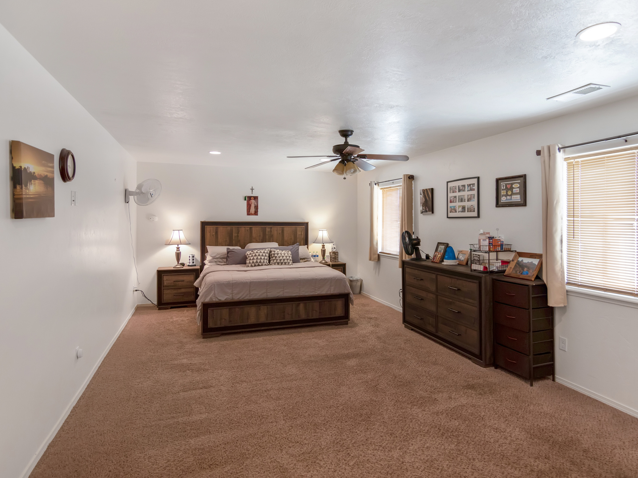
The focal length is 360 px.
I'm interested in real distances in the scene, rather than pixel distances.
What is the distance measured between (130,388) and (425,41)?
3.39 m

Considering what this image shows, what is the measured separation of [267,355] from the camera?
393 centimetres

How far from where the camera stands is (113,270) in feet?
14.3

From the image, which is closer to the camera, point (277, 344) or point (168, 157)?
point (277, 344)

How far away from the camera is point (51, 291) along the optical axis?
2.48 metres

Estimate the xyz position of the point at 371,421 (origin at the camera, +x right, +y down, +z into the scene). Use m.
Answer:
(0.38, 1.30, 2.60)

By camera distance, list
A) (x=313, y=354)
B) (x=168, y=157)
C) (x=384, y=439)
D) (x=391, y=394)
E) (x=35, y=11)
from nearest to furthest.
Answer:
1. (x=35, y=11)
2. (x=384, y=439)
3. (x=391, y=394)
4. (x=313, y=354)
5. (x=168, y=157)

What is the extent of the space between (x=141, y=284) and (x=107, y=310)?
2.19 m

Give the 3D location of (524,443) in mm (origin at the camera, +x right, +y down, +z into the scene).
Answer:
(1322, 1319, 2306)

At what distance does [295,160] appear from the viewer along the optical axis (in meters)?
5.82

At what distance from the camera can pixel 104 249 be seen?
3937 mm

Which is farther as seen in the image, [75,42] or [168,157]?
[168,157]

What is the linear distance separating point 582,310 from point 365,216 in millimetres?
4254

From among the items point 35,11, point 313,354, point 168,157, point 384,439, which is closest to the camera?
point 35,11

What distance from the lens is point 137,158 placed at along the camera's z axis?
5.82m

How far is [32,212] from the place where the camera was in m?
2.15

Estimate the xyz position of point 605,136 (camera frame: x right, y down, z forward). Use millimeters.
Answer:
(2324, -834, 2887)

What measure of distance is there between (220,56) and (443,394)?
298 cm

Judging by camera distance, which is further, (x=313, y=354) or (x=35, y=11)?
(x=313, y=354)

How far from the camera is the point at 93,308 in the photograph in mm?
3463

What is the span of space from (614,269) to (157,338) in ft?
15.5

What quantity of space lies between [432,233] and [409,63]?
320cm

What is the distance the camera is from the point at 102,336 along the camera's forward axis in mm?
3761
